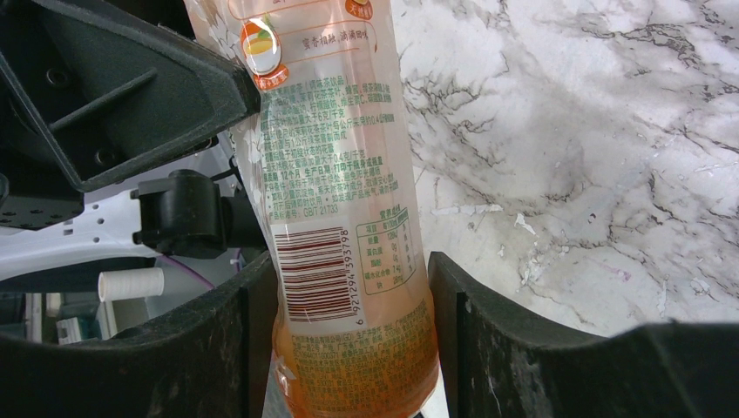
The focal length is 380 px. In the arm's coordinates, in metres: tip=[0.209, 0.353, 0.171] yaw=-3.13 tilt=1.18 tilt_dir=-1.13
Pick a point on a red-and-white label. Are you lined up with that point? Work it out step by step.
Red-and-white label: at (314, 244)
Spot straight below the gripper: (524, 256)
Gap right in the picture ≈ 0.024 m (measured parallel to the ground, though from here the point appears left of the landing spot)
Gap up in the picture ≈ 0.004 m
Picture right, in the arm's axes = (cos(yaw), sin(yaw)) = (cos(-3.13), sin(-3.13)) = (-1.000, -0.012)
Picture up, in the arm's axes = (-sin(yaw), cos(yaw)) = (0.012, -1.000)
Move = gap right * picture right + gap up * picture up = 0.024 * (-1.000, -0.012) + 0.004 * (0.012, -1.000) = (-0.024, -0.004) m
Goal = tip + move = (0.209, 0.353) + (-0.024, -0.004) = (0.185, 0.349) m
Distance to move = sqrt((-0.024)^2 + (-0.004)^2) = 0.024 m
Lined up (within 0.02 m)? 0.024 >= 0.02, so no
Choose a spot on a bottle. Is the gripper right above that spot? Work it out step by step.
Bottle: at (322, 148)
Spot straight below the gripper: (524, 256)
Gap right in the picture ≈ 0.029 m (measured parallel to the ground, though from here the point appears left of the landing spot)
Gap up in the picture ≈ 0.031 m
Picture right, in the arm's axes = (cos(yaw), sin(yaw)) = (cos(-3.13), sin(-3.13)) = (-1.000, -0.012)
Picture up, in the arm's axes = (-sin(yaw), cos(yaw)) = (0.012, -1.000)
Move = gap right * picture right + gap up * picture up = 0.029 * (-1.000, -0.012) + 0.031 * (0.012, -1.000) = (-0.029, -0.031) m
Goal = tip + move = (0.209, 0.353) + (-0.029, -0.031) = (0.180, 0.322) m
Distance to move = sqrt((-0.029)^2 + (-0.031)^2) = 0.042 m
Lined up (within 0.02 m)? 0.042 >= 0.02, so no
